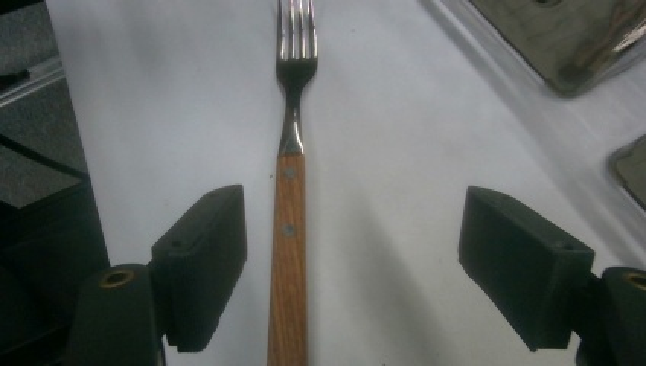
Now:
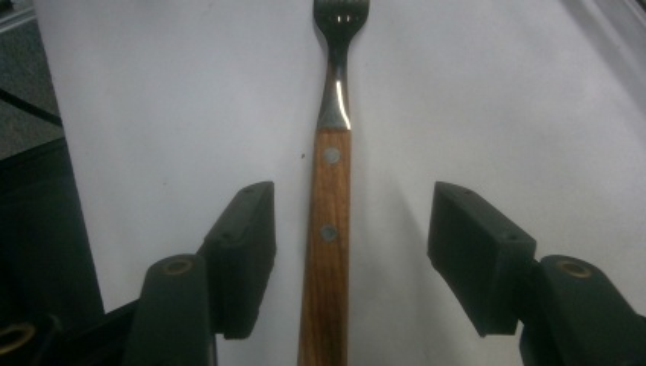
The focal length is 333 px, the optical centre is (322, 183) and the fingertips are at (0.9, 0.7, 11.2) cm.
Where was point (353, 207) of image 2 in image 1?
[310, 212]
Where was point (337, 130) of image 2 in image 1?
[293, 154]
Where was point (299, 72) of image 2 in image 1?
[265, 114]
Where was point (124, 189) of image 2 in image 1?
[133, 211]
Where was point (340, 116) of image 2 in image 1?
[296, 144]
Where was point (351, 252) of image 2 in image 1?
[308, 244]
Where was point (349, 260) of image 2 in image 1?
[306, 250]
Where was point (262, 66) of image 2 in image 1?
[238, 111]
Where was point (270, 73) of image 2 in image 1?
[243, 116]
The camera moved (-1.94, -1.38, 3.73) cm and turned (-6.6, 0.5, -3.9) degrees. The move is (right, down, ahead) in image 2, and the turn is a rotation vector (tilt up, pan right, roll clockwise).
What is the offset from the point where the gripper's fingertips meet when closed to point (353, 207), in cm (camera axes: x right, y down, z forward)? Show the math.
Same point in image 1: (310, 212)
Lens distortion: small
With the camera's turn undone = (310, 212) rotated by (6.6, -0.5, 3.9) degrees = (306, 173)
Disparity in x = 306 − 353 = -47 px
Pixels from centre = 306 − 322 = -16 px
Depth = (focal length × move right − pixels from centre × move ahead) ÷ disparity = (333 × (-1.94) − (-16) × 3.73) ÷ (-47) = (-646.02 − (-59.68)) ÷ (-47) = -586.34 ÷ (-47) = 12.5 cm
Right of the camera = (x − centre x) × depth ÷ focal length = (353 − 322) × 12.5 ÷ 333 = 1.2 cm
Down from the camera = (y − centre y) × depth ÷ focal length = (207 − 183) × 12.5 ÷ 333 = 0.9 cm
From the fingertips = (right, down, depth) − fingertips = (1.2, 0.9, 12.5) − (0.9, 0.7, 11.2) = (0.3, 0.2, 1.3) cm
Would the fingertips close on that exact spot? maybe
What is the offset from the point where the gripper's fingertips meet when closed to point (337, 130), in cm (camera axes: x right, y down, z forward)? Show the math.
Same point in image 1: (293, 154)
Lens distortion: small
With the camera's turn undone = (293, 154) rotated by (6.6, -0.5, 3.9) degrees = (293, 113)
Disparity in x = 293 − 337 = -44 px
Pixels from centre = 293 − 322 = -29 px
Depth = (focal length × move right − pixels from centre × move ahead) ÷ disparity = (333 × (-1.94) − (-29) × 3.73) ÷ (-44) = (-646.02 − (-108.17)) ÷ (-44) = -537.85 ÷ (-44) = 12.2 cm
Right of the camera = (x − centre x) × depth ÷ focal length = (337 − 322) × 12.2 ÷ 333 = 0.5 cm
Down from the camera = (y − centre y) × depth ÷ focal length = (130 − 183) × 12.2 ÷ 333 = -1.9 cm
From the fingertips = (right, down, depth) − fingertips = (0.5, -1.9, 12.2) − (0.9, 0.7, 11.2) = (-0.4, -2.6, 1.0) cm
Would the fingertips close on that exact spot? no
